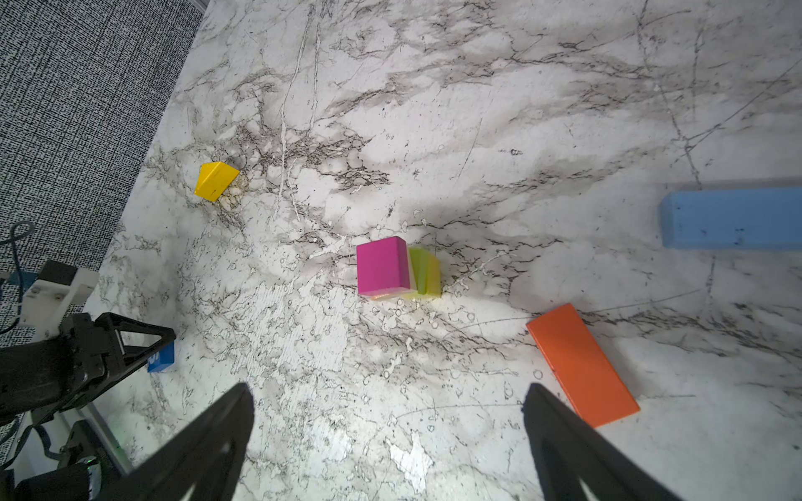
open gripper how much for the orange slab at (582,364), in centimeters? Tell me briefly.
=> The true width of the orange slab at (582,364) is 3.0 centimeters.
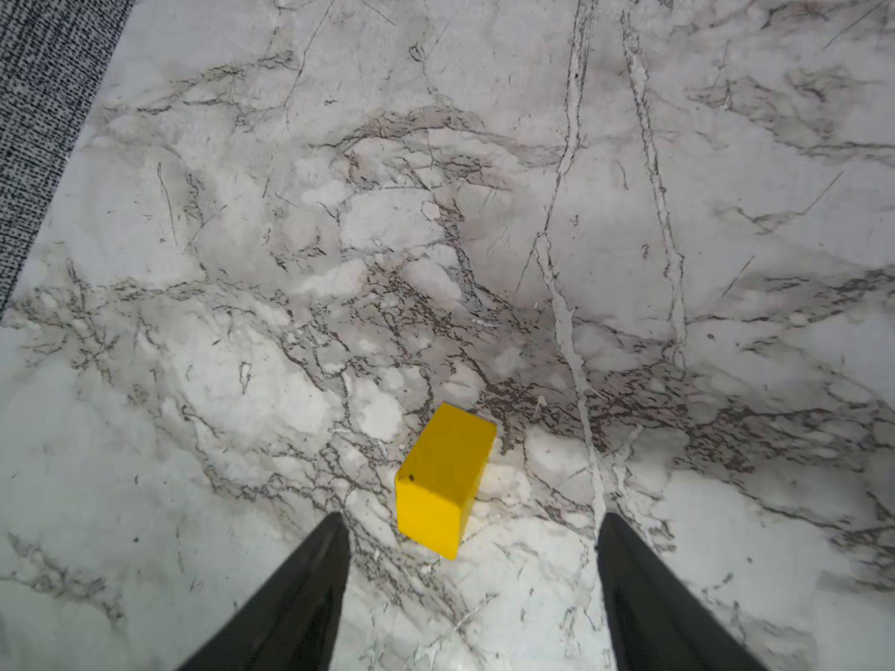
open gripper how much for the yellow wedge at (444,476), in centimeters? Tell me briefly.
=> The true width of the yellow wedge at (444,476) is 3.2 centimeters.
